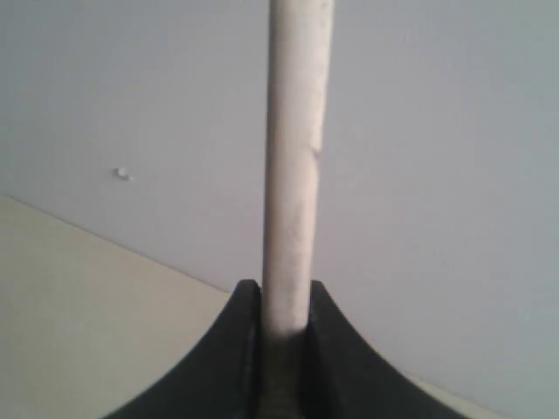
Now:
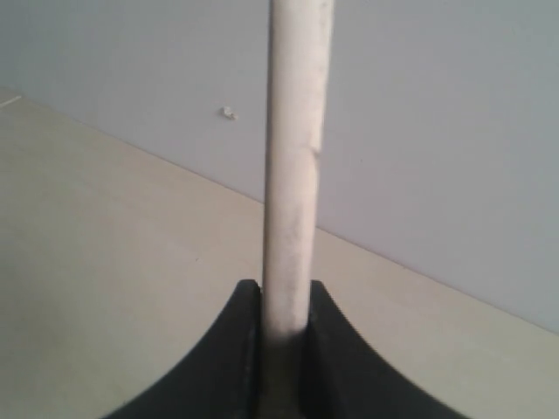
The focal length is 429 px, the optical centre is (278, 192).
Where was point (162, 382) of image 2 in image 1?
on the gripper
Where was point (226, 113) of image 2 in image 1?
[120, 173]
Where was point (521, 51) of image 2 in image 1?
[381, 141]
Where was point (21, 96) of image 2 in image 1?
out of view
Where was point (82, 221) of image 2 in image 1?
out of view
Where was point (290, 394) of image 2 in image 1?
on the gripper
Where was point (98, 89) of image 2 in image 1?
out of view
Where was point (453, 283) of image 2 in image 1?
hidden
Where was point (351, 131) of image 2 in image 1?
[243, 198]
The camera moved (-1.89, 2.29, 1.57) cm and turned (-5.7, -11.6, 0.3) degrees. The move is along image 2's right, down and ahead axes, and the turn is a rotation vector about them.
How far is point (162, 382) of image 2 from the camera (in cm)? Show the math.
Match in image 1: it moves with the camera, so can't triangulate
Estimated depth: about 7.0 cm
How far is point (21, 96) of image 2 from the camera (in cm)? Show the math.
Match in image 1: out of view, so can't triangulate
Estimated depth: about 84.9 cm
